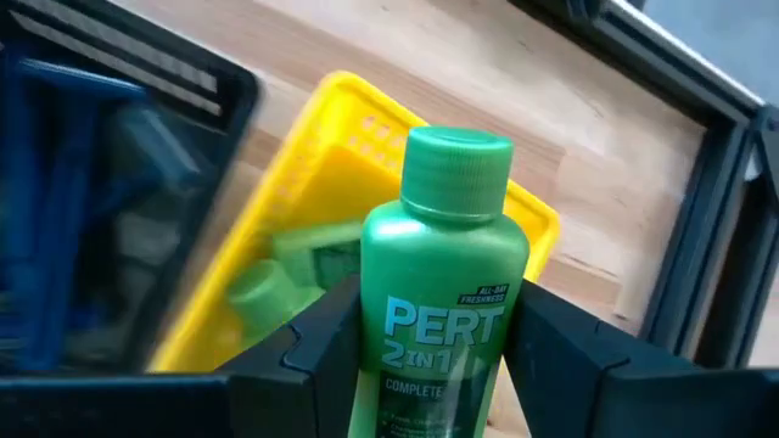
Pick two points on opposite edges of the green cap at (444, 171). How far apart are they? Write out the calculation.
True size ≈ 2.0 cm
Opposite edges: (404, 166), (507, 180)
Size in pixels = sqrt((507 - 404)^2 + (180 - 166)^2) = 104 px
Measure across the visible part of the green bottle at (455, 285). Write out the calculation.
True size ≈ 3.3 cm
Opposite edges: (361, 280), (517, 289)
Size in pixels = sqrt((517 - 361)^2 + (289 - 280)^2) = 156 px
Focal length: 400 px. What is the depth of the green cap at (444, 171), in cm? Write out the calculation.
Depth = focal length * true size / size in pixels = 400 * 2.0 / 104 = 7.7 cm
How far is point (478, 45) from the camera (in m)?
0.212
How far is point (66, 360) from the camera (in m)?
0.155
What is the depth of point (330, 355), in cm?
6.8
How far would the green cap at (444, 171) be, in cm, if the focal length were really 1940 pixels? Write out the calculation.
Depth = focal length * true size / size in pixels = 1940 * 2.0 / 104 = 37.3 cm
